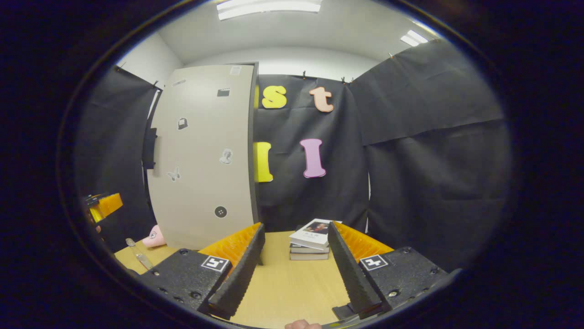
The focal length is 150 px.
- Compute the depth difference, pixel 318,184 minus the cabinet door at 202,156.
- Just about 58.7 centimetres.
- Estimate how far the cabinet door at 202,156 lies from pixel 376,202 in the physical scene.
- I'd say 108.6 centimetres.
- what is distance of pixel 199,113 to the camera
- Around 35.4 centimetres.
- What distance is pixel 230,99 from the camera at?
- Estimated at 40.1 centimetres.
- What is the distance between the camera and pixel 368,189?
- Maybe 98.3 centimetres.
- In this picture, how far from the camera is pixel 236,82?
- About 40.8 centimetres.
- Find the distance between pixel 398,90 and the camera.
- Around 62.3 centimetres.
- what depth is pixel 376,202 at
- That's 92.2 centimetres.
